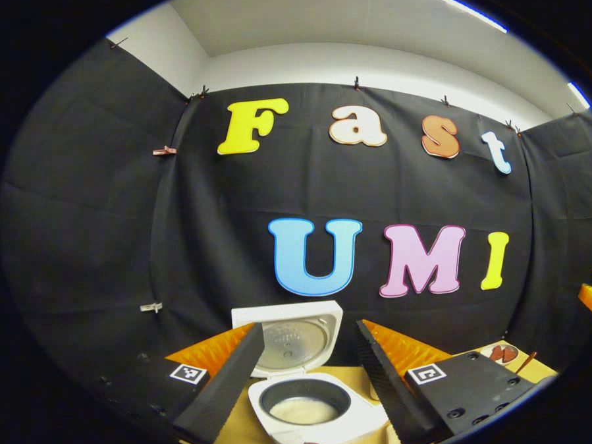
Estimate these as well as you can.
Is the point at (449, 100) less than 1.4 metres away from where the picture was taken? yes
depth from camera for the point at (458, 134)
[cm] Approximately 70.0 centimetres.
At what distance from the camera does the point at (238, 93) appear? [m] About 0.867 metres from the camera.
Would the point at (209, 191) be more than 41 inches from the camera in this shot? no
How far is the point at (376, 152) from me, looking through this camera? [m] That's 0.756 metres.
